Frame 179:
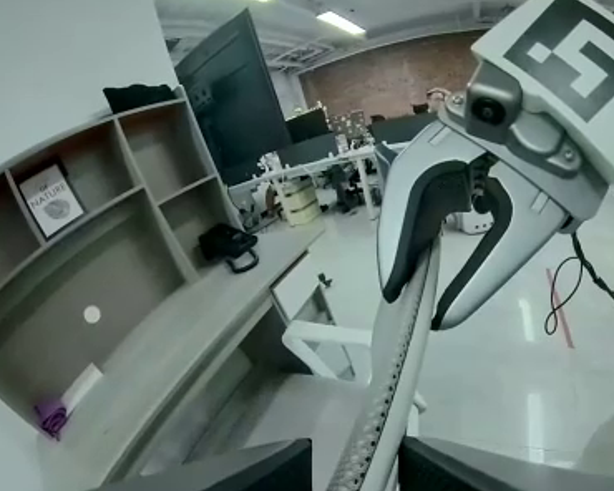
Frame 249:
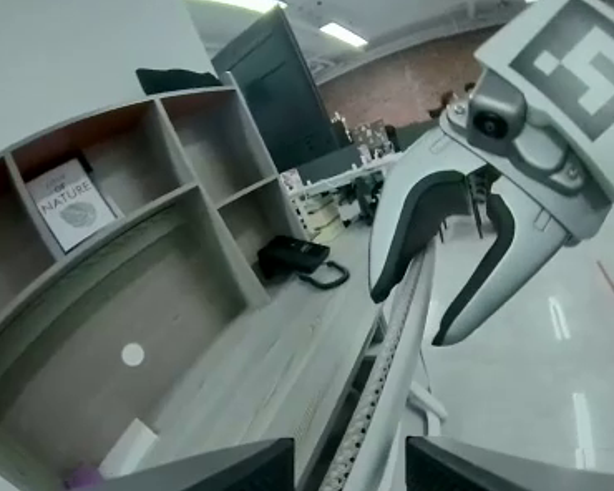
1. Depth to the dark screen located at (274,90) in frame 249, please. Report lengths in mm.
1121
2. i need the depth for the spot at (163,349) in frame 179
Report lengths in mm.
544
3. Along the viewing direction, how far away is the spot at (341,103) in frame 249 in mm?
5302
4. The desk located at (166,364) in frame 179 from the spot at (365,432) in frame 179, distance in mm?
561
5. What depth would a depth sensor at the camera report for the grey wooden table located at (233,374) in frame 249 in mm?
456
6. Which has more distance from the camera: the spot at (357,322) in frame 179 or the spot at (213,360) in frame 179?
spot at (357,322) in frame 179
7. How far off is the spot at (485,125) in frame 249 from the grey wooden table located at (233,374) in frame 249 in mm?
527
